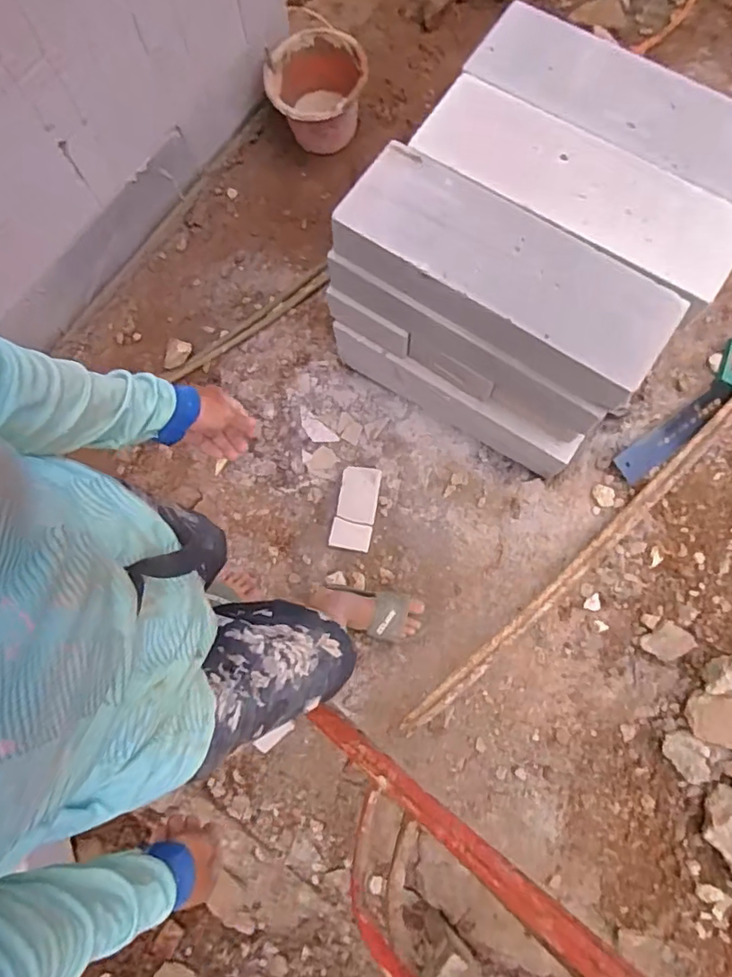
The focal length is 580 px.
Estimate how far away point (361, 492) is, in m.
1.45
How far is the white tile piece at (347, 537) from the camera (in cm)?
144.0
